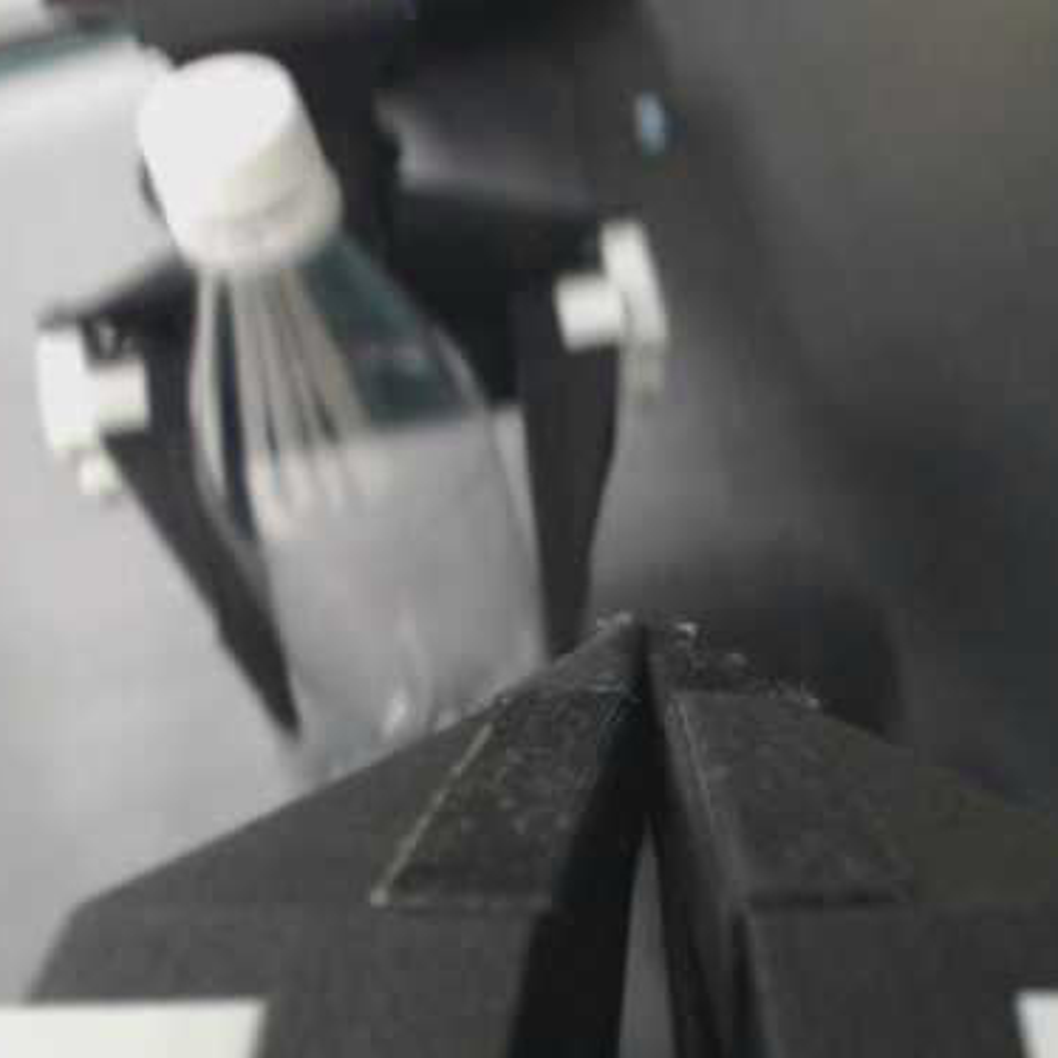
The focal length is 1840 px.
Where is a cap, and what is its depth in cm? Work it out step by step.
Location: (250, 190)
Endpoints: (159, 197), (312, 130)
Size in pixels = √((312 − 159)² + (197 − 130)²) = 167 px
Physical size ≈ 3.1 cm
Distance from the camera = focal length × physical size ÷ size in pixels = 1840 × 3.1 ÷ 167 = 34.2 cm
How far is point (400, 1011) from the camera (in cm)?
7.9
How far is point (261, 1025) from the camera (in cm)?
7.8
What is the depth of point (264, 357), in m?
0.371
